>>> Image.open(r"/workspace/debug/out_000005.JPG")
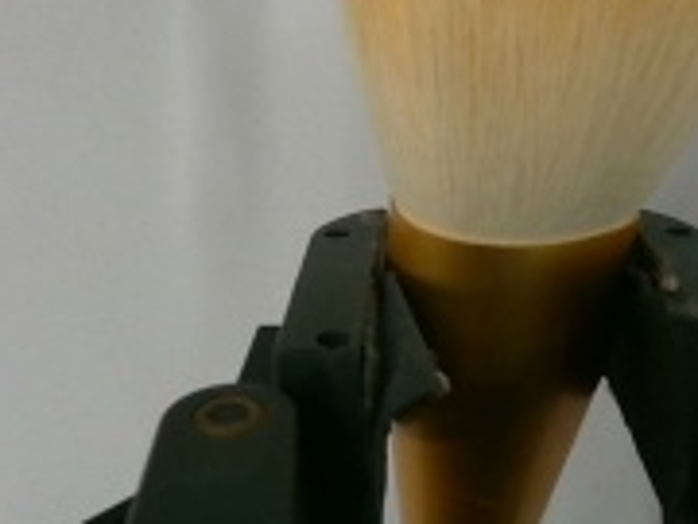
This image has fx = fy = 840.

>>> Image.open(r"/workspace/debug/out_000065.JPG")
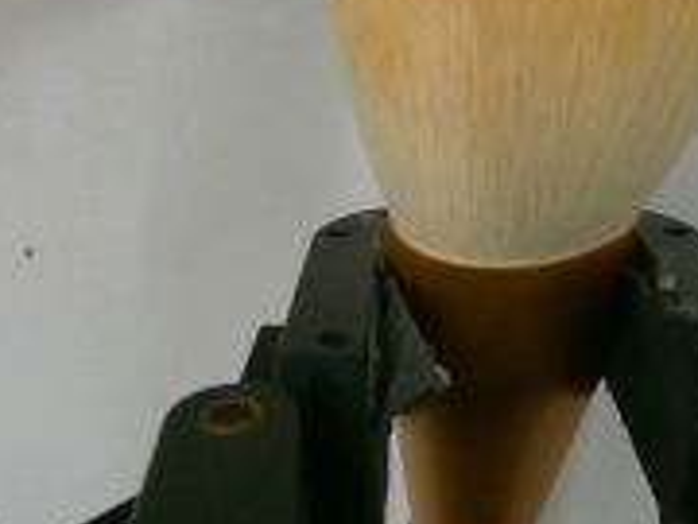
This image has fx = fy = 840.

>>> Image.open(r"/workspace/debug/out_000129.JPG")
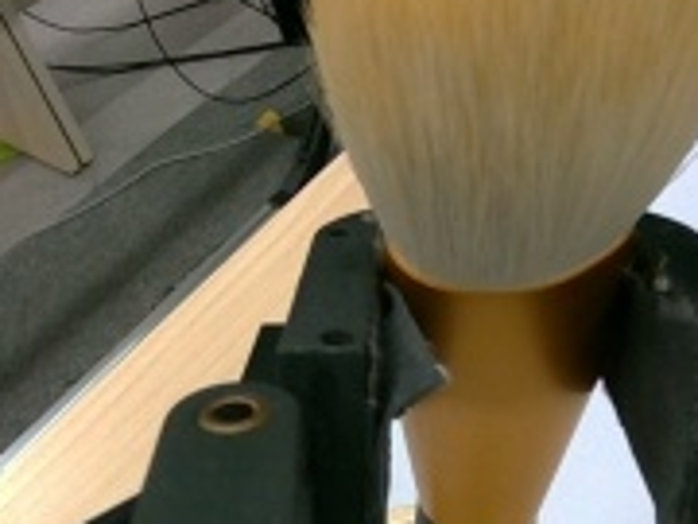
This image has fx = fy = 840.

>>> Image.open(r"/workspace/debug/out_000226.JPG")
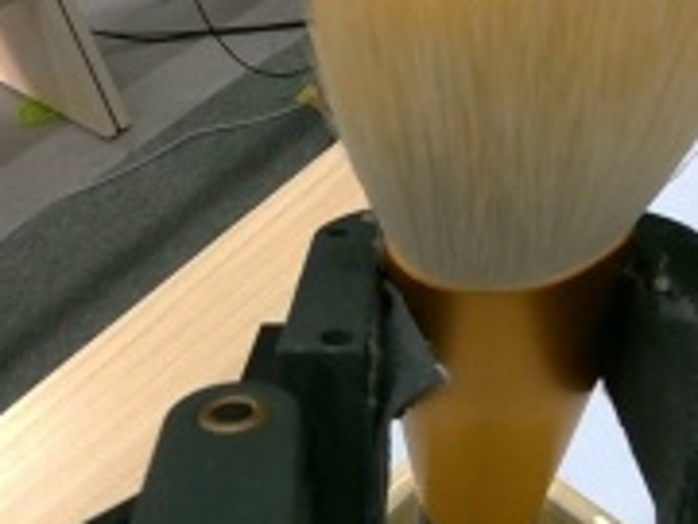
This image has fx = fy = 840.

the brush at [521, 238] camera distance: 8.0 cm.
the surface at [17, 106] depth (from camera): 175.9 cm.
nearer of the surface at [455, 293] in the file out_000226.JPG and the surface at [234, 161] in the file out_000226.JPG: The surface at [455, 293] in the file out_000226.JPG.
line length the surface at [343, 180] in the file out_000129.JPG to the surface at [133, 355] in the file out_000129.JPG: 14.9 cm.
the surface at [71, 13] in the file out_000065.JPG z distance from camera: 17.2 cm.
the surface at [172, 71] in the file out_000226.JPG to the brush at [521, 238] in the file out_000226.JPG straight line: 174.7 cm.
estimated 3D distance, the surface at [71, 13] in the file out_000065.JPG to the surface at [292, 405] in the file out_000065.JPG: 12.7 cm.
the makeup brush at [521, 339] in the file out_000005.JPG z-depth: 8.3 cm.
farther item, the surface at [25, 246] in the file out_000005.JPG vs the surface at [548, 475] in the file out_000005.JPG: The surface at [25, 246] in the file out_000005.JPG.
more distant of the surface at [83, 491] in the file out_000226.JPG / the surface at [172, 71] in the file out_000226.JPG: The surface at [172, 71] in the file out_000226.JPG.
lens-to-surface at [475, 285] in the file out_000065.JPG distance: 8.1 cm.
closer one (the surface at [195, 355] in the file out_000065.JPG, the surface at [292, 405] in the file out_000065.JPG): The surface at [292, 405] in the file out_000065.JPG.
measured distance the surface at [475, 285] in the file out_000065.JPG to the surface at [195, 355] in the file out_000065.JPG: 9.6 cm.
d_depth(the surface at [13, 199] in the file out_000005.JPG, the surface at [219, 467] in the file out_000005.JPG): 7.6 cm.
